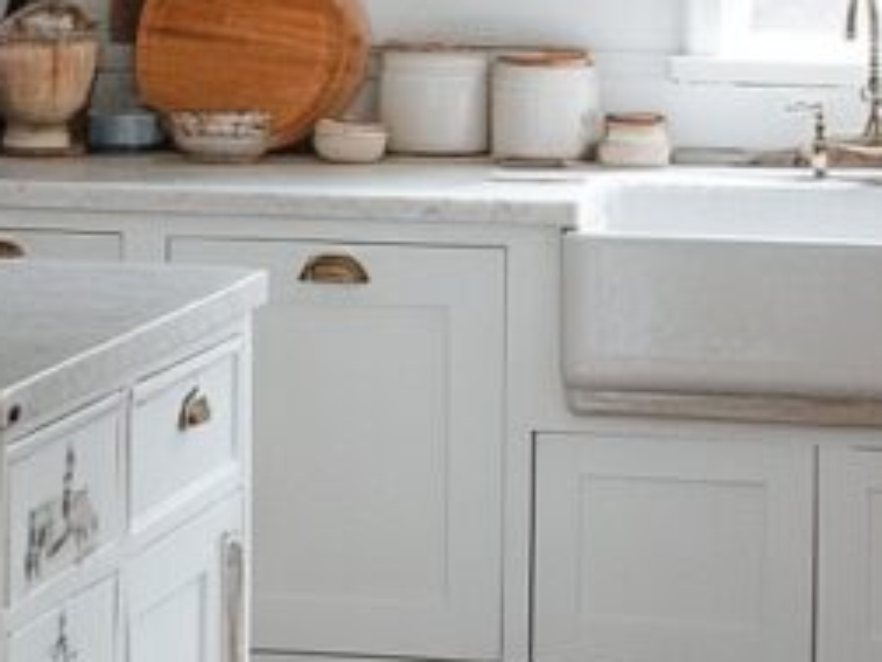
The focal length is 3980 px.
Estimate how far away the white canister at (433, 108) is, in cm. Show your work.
Opposite edges: (433, 43), (433, 158)
Actual size ≈ 19.9 cm
Size in the image = 158 − 43 = 115 px
Depth = focal length × actual size ÷ size in the image = 3980 × 19.9 ÷ 115 = 688.7 cm
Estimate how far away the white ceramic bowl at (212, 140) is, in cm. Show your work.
Opposite edges: (165, 136), (273, 136)
Actual size ≈ 18.7 cm
Size in the image = 273 − 165 = 108 px
Depth = focal length × actual size ÷ size in the image = 3980 × 18.7 ÷ 108 = 689.1 cm
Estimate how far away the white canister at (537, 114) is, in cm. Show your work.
Opposite edges: (543, 46), (543, 166)
Actual size ≈ 20.4 cm
Size in the image = 166 − 46 = 120 px
Depth = focal length × actual size ÷ size in the image = 3980 × 20.4 ÷ 120 = 676.6 cm
